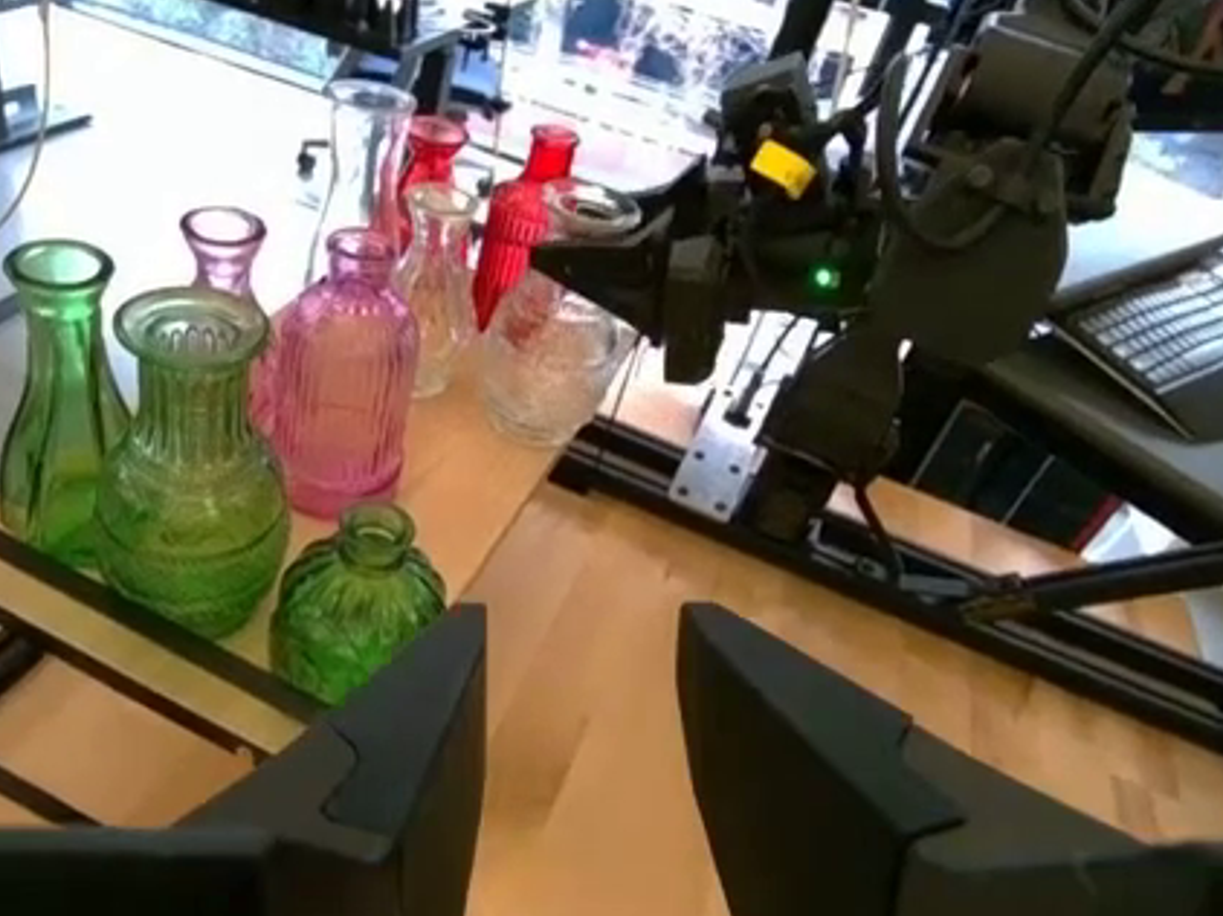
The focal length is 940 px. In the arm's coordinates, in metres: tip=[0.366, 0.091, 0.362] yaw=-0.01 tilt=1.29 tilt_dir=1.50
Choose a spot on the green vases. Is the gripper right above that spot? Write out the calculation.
Green vases: pixel (181, 453)
Spot straight below the gripper: below the picture
Offset right in the picture ≈ -0.094 m
Offset up in the picture ≈ 0.189 m
Picture right, in the arm's axes = (cos(yaw), sin(yaw)) = (cos(-0.01), sin(-0.01)) = (1.000, -0.010)
Picture up, in the arm's axes = (-sin(yaw), cos(yaw)) = (0.010, 1.000)
Move = offset right × picture right + offset up × picture up = -0.094 × (1.000, -0.010) + 0.189 × (0.010, 1.000) = (-0.092, 0.190) m
New position = tip + move = (0.366, 0.091) + (-0.092, 0.190) = (0.274, 0.281) m
Distance to move = √((-0.092)² + 0.190²) = 0.211 m
Lined up (within 0.02 m)? 0.211 ≥ 0.02, so no
